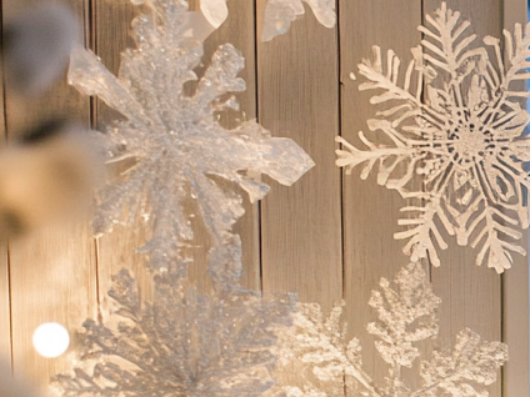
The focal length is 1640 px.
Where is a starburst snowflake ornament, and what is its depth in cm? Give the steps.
Position in the image: (469, 142)
Edges: (423, 28), (523, 252)
Apparent span = √((523 - 423)² + (252 - 28)²) = 245 px
Real span ≈ 16.5 cm
Depth = focal length × real span / apparent span = 1640 × 16.5 / 245 = 110.4 cm
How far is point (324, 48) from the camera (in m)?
1.068
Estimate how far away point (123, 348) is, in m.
0.937
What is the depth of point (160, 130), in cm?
97.8
